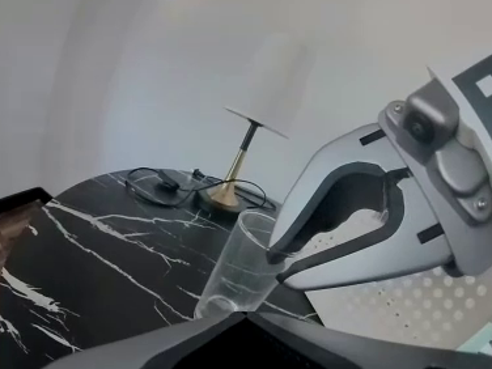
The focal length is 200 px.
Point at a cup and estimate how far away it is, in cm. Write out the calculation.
Location: (240, 281)
Endpoints: (219, 260), (274, 286)
Span in the image = sqrt((274 - 219)^2 + (286 - 260)^2) = 61 px
True span: about 4.8 cm
Depth = focal length * true span / span in the image = 200 * 4.8 / 61 = 15.7 cm
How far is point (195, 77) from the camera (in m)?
0.656
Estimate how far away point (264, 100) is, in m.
0.325
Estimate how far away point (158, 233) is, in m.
0.298
